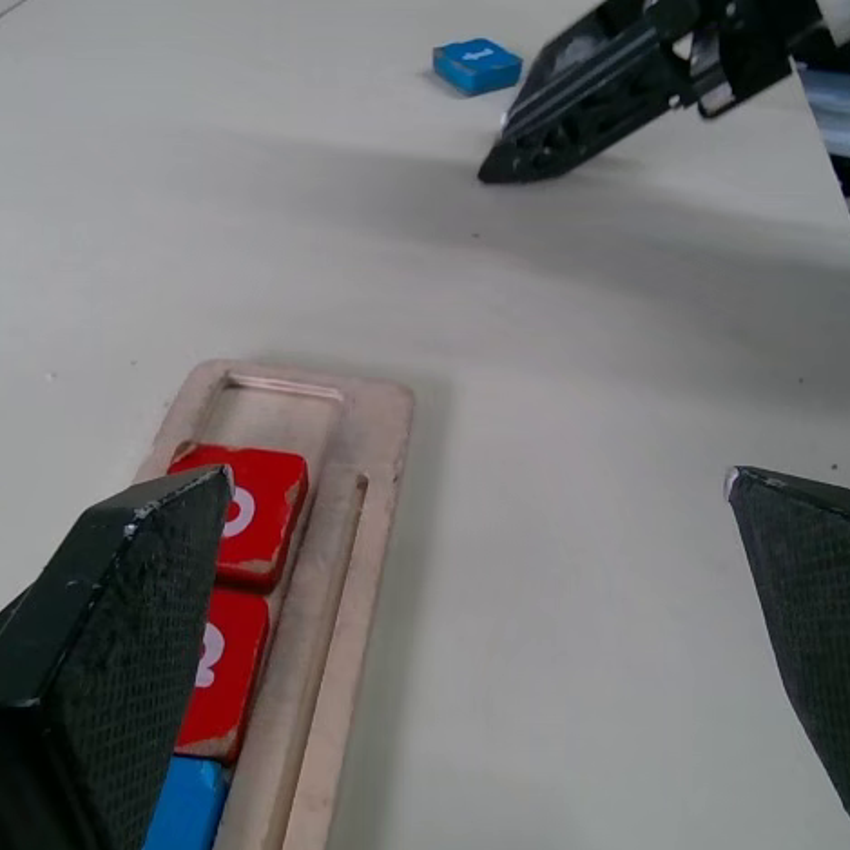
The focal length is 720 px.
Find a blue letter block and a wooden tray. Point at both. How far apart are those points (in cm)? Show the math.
Blue letter block: at (477, 66), depth ~ 29.9 cm
Wooden tray: at (359, 544), depth ~ 15.4 cm
Difference in the image plane ~ 18.4 cm
Depth difference = 29.9 - 15.4 = 14.5 cm
Straight-line distance = sqrt(difference in the image plane**2 + depth difference**2) = sqrt(18.4**2 + 14.5**2) = 23.4 cm
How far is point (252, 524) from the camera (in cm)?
15.3
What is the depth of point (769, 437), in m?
0.19
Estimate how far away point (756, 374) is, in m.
0.20
